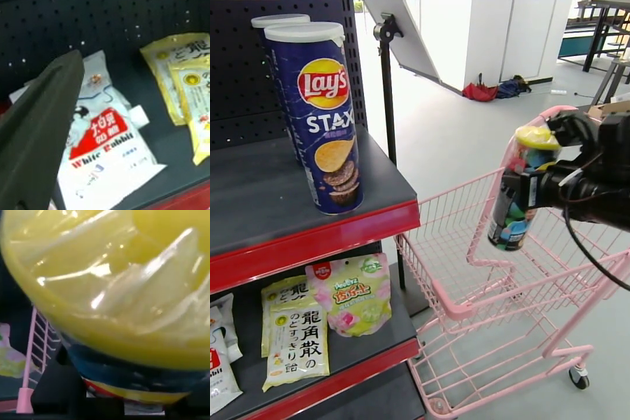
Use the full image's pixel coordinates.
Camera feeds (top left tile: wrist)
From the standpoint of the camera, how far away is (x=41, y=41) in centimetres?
60.2

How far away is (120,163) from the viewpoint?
486 mm

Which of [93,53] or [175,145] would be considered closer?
[175,145]

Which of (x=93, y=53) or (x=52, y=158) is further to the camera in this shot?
(x=93, y=53)

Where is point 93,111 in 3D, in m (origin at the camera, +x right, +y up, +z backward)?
(-0.014, -0.009, -0.526)

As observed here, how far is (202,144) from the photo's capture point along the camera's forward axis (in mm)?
484

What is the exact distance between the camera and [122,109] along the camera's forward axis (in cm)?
52.4

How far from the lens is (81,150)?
0.500 m

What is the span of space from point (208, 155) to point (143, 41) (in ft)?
0.849

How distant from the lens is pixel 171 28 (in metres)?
0.641

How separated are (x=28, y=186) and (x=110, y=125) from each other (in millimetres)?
416

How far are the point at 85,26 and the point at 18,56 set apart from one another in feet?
0.378

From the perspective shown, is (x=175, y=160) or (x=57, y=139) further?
(x=175, y=160)

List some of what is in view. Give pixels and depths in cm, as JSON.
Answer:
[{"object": "white bag", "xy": [99, 154], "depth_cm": 49.4}]

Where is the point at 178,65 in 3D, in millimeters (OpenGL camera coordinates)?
(122, 66, -585)

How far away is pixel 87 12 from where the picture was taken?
1.911 feet

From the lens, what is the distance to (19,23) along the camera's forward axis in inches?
22.54

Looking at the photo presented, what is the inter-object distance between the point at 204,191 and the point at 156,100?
0.542 feet
